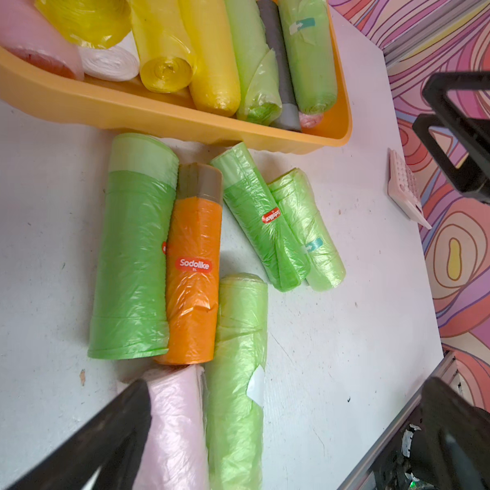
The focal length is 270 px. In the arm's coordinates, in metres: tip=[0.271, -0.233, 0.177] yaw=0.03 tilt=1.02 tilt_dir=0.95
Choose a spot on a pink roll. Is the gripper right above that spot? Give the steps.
Pink roll: pixel (10, 21)
Spot straight below the gripper: (132, 357)
Error right in the image ~ -0.101 m
Error up in the image ~ 0.172 m
Image right, in the arm's axes = (cos(yaw), sin(yaw)) = (cos(0.03), sin(0.03)) = (1.000, 0.030)
Image up, in the arm's axes = (-sin(yaw), cos(yaw)) = (-0.030, 1.000)
Move = error right * image right + error up * image up = -0.101 * (1.000, 0.030) + 0.172 * (-0.030, 1.000) = (-0.106, 0.169) m
New position = tip + move = (0.271, -0.233) + (-0.106, 0.169) = (0.165, -0.064) m
Distance to move = sqrt((-0.106)**2 + 0.169**2) = 0.199 m
Lined up (within 0.02 m)? 0.199 >= 0.02, so no
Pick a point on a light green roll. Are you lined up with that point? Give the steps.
Light green roll: pixel (291, 189)
Spot straight below the gripper: (132, 357)
Error right in the image ~ 0.121 m
Error up in the image ~ 0.152 m
Image right, in the arm's axes = (cos(yaw), sin(yaw)) = (cos(0.03), sin(0.03)) = (1.000, 0.030)
Image up, in the arm's axes = (-sin(yaw), cos(yaw)) = (-0.030, 1.000)
Move = error right * image right + error up * image up = 0.121 * (1.000, 0.030) + 0.152 * (-0.030, 1.000) = (0.116, 0.156) m
New position = tip + move = (0.271, -0.233) + (0.116, 0.156) = (0.387, -0.077) m
Distance to move = sqrt(0.116**2 + 0.156**2) = 0.194 m
Lined up (within 0.02 m)? 0.194 >= 0.02, so no
